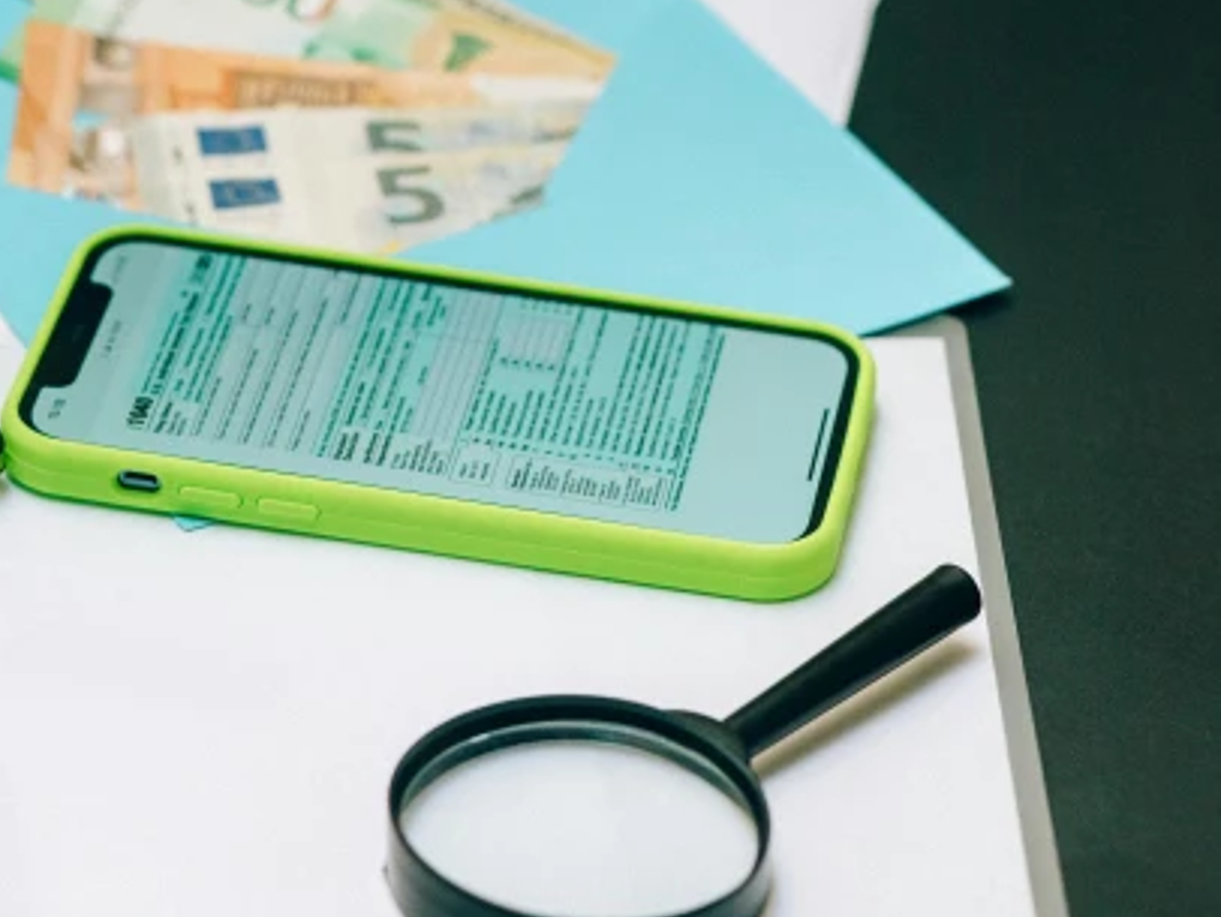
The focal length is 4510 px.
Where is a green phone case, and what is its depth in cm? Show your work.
Location: (440, 512)
Edge pixels: (1, 416), (849, 518)
Apparent span = sqrt((849 - 1)^2 + (518 - 416)^2) = 854 px
Real span: about 14.2 cm
Depth = focal length * real span / apparent span = 4510 * 14.2 / 854 = 75.0 cm
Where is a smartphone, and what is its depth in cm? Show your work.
Location: (446, 410)
Edge pixels: (25, 362), (855, 464)
Apparent span = sqrt((855 - 25)^2 + (464 - 362)^2) = 836 px
Real span: about 14.2 cm
Depth = focal length * real span / apparent span = 4510 * 14.2 / 836 = 76.6 cm
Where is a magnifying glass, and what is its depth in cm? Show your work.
Location: (618, 813)
Edge pixels: (407, 915), (978, 608)
Apparent span = sqrt((978 - 407)^2 + (915 - 608)^2) = 648 px
Real span: about 10.0 cm
Depth = focal length * real span / apparent span = 4510 * 10.0 / 648 = 69.6 cm
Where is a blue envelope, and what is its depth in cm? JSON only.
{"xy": [612, 202], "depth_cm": 83.1}
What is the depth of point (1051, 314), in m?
0.816
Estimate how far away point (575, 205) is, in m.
0.830
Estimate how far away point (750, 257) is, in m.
0.820
